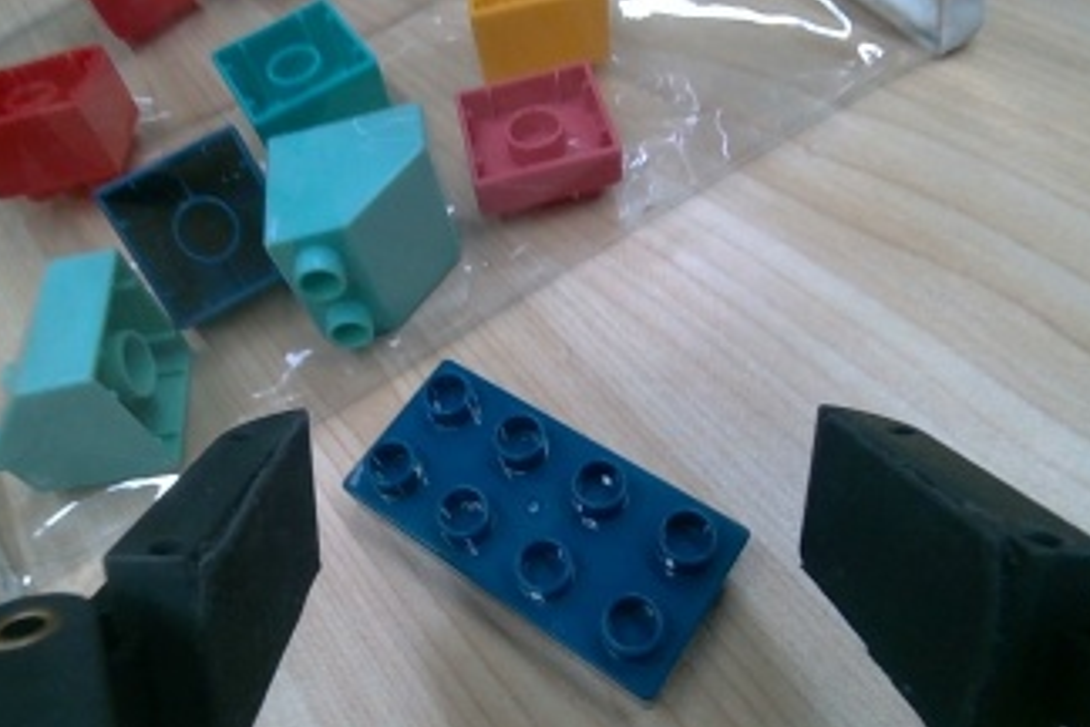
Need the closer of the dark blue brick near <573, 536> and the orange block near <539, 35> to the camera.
Should be the dark blue brick.

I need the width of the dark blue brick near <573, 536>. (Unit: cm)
Roughly 3.0 centimeters.

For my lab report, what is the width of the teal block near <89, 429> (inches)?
Close to 1.2 inches.

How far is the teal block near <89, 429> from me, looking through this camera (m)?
0.130 meters or so.

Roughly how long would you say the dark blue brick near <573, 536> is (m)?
0.062 meters.

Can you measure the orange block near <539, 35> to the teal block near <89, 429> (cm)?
The distance is about 12.6 centimeters.

